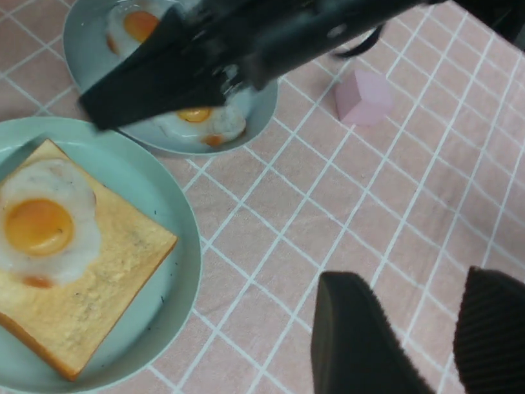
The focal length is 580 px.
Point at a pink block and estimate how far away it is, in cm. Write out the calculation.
Position in the image: (361, 92)
Opposite edges: (335, 97), (391, 97)
Apparent size = 391 - 335 = 56 px
True size ≈ 4.9 cm
Distance from the camera = focal length × true size / apparent size = 580 × 4.9 / 56 = 50.8 cm
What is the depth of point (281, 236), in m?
0.451
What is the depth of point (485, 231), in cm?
53.0
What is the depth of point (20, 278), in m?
0.341
